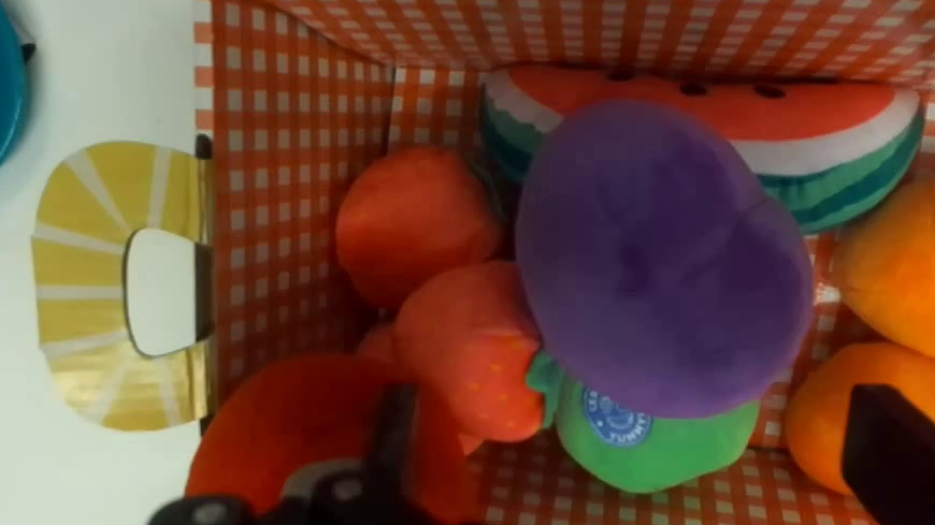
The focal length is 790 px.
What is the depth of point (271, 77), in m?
0.217
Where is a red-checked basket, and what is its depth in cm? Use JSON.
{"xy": [356, 35], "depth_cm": 23.1}
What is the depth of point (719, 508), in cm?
26.3
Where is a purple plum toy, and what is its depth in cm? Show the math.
Location: (661, 250)
Edge pixels: (543, 142), (764, 388)
Span in pixels = √((764 − 543)² + (388 − 142)²) = 331 px
True span ≈ 7.8 cm
Depth = focal length × true span / span in pixels = 790 × 7.8 / 331 = 18.6 cm
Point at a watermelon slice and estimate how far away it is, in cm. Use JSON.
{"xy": [823, 137], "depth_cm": 21.9}
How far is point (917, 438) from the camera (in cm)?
13.4
